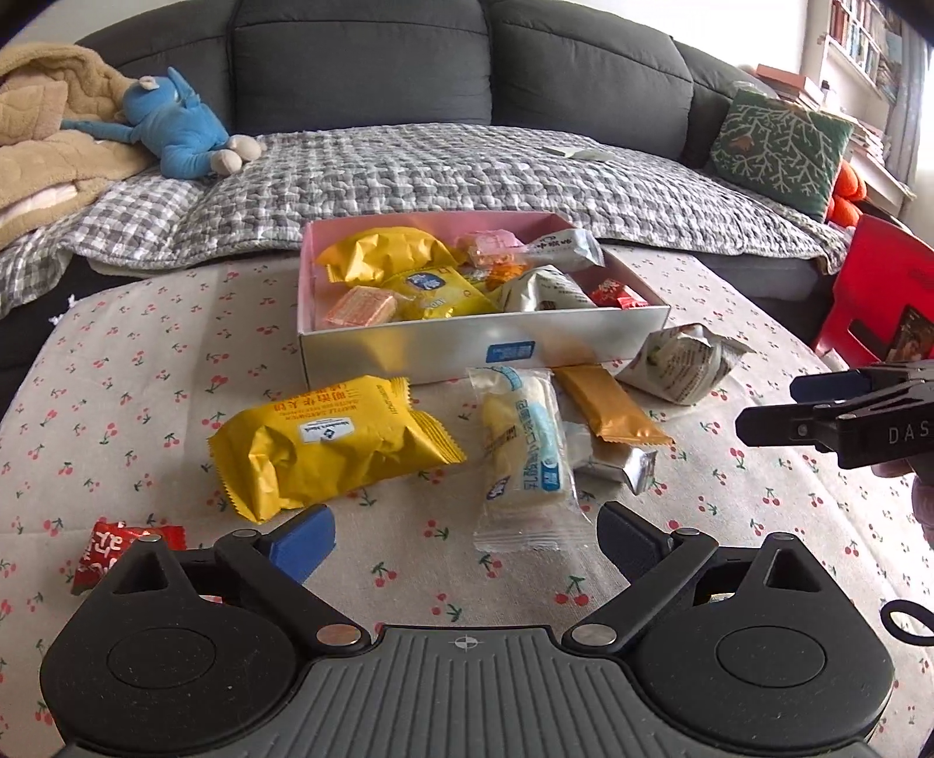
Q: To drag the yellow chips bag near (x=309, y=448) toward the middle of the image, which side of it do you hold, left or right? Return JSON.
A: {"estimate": "right"}
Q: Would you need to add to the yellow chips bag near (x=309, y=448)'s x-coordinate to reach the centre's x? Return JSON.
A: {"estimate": "yes"}
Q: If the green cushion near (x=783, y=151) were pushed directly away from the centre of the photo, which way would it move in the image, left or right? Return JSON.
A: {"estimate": "right"}
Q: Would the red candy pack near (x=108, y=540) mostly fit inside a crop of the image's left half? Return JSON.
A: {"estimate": "yes"}
